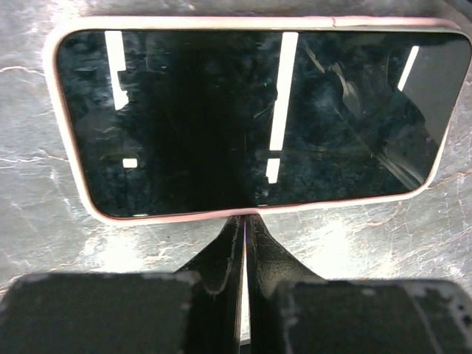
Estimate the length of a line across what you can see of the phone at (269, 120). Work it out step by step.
Physical size ≈ 15.2 cm
Endpoints: (58, 120), (448, 120)
Size in the image = 448 − 58 = 390 px
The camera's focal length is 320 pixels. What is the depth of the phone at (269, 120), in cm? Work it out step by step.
Depth = focal length × physical size / size in the image = 320 × 15.2 / 390 = 12.5 cm
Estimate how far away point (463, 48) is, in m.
0.122
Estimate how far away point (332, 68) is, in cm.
11.3
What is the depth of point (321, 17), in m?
0.117
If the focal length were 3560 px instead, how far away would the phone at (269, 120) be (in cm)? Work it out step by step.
Depth = focal length × physical size / size in the image = 3560 × 15.2 / 390 = 138.7 cm
